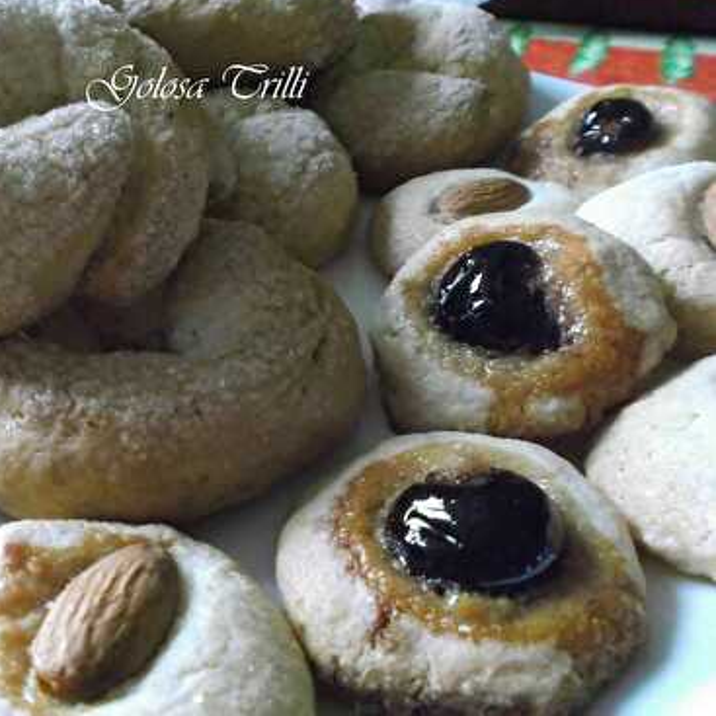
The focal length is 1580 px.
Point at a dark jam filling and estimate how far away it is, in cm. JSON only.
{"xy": [477, 533], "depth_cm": 18.9}
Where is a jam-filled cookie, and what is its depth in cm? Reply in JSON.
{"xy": [517, 326], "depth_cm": 22.1}
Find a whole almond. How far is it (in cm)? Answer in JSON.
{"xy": [108, 623], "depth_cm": 18.2}
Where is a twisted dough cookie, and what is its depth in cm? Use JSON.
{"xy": [159, 404], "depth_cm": 21.0}
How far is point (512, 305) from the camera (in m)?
0.221
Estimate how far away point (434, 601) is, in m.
0.190
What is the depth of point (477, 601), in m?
0.188
